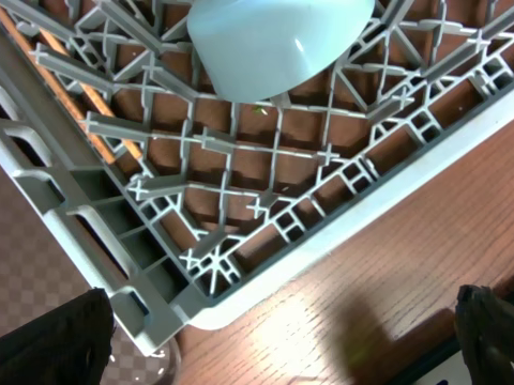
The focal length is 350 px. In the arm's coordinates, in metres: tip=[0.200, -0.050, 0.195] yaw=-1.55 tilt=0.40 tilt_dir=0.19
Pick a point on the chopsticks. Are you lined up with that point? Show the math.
Chopsticks: pixel (99, 102)
Spot straight below the gripper: (295, 226)
Error right in the picture ≈ -0.164 m
Error up in the picture ≈ 0.103 m
Picture right, in the arm's axes = (cos(yaw), sin(yaw)) = (cos(-1.55), sin(-1.55)) = (0.021, -1.000)
Picture up, in the arm's axes = (-sin(yaw), cos(yaw)) = (1.000, 0.021)
Move = error right · picture right + error up · picture up = -0.164 · (0.021, -1.000) + 0.103 · (1.000, 0.021) = (0.100, 0.166) m
New position = tip + move = (0.200, -0.050) + (0.100, 0.166) = (0.300, 0.116) m
Length of the move = √(0.100² + 0.166²) = 0.194 m
Lined up (within 0.02 m)? 0.194 ≥ 0.02, so no
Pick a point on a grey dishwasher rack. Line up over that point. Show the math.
Grey dishwasher rack: pixel (97, 193)
Spot straight below the gripper: (295, 226)
Error right in the picture ≈ -0.152 m
Error up in the picture ≈ 0.028 m
Picture right, in the arm's axes = (cos(yaw), sin(yaw)) = (cos(-1.55), sin(-1.55)) = (0.021, -1.000)
Picture up, in the arm's axes = (-sin(yaw), cos(yaw)) = (1.000, 0.021)
Move = error right · picture right + error up · picture up = -0.152 · (0.021, -1.000) + 0.028 · (1.000, 0.021) = (0.025, 0.153) m
New position = tip + move = (0.200, -0.050) + (0.025, 0.153) = (0.225, 0.103) m
Length of the move = √(0.025² + 0.153²) = 0.155 m
Lined up to begin with (within 0.02 m)? 0.155 ≥ 0.02, so no
